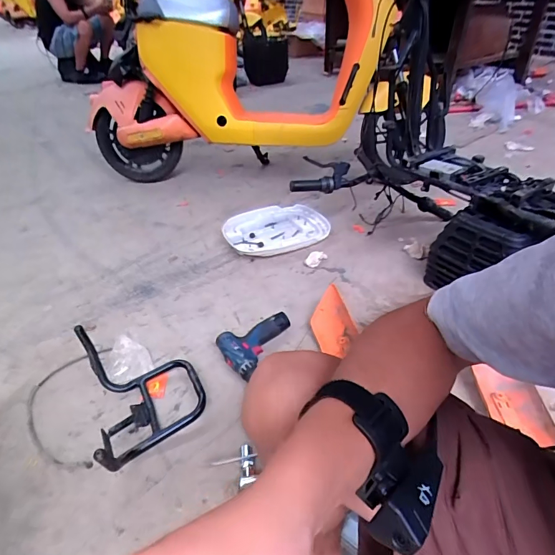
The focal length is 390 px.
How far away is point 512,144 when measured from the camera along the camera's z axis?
2049mm

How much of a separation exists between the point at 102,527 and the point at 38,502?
14.1 cm

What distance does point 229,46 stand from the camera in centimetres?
140.6

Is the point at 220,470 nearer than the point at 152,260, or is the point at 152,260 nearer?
the point at 220,470

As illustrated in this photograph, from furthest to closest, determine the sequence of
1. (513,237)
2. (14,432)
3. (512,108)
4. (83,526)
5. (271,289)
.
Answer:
(512,108) > (271,289) > (513,237) > (14,432) > (83,526)

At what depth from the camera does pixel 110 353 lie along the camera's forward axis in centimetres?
95.9

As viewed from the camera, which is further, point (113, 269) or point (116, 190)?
point (116, 190)

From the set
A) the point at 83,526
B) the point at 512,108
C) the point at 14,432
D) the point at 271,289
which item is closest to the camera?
the point at 83,526

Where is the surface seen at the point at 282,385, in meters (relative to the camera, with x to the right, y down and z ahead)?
(0.004, 0.091, 0.331)

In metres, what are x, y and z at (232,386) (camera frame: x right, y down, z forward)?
(-0.102, 0.247, 0.892)

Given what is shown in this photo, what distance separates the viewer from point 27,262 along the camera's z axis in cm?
125.5

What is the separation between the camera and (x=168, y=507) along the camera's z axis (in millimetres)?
690

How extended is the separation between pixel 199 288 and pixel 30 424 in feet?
1.70

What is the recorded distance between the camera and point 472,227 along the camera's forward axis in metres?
0.99

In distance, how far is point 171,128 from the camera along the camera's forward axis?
153.3cm

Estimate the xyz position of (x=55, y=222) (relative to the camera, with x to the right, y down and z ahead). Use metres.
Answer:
(-0.820, -0.202, 1.459)

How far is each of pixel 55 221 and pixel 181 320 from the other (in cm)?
78.3

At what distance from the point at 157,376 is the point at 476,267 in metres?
0.82

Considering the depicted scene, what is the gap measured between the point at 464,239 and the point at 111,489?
0.95 meters

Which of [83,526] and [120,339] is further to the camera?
[120,339]

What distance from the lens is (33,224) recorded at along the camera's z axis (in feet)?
4.73

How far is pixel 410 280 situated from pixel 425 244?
6.25 inches

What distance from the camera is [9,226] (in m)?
1.43
